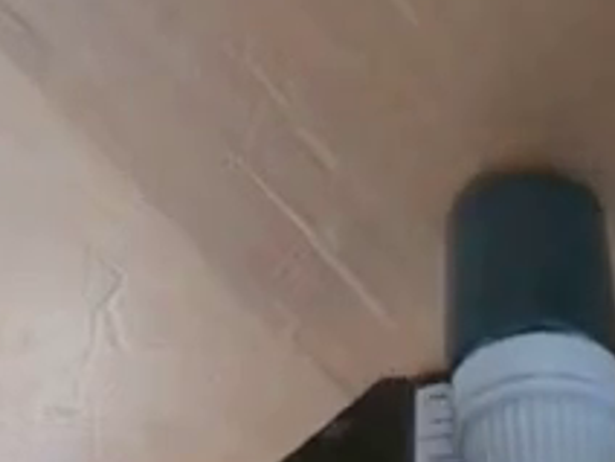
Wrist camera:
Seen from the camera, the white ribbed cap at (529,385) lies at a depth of 90 millimeters.
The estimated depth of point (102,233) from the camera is 114 millimeters.
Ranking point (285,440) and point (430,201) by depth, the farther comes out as point (285,440).
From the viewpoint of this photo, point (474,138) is 99 millimeters away.
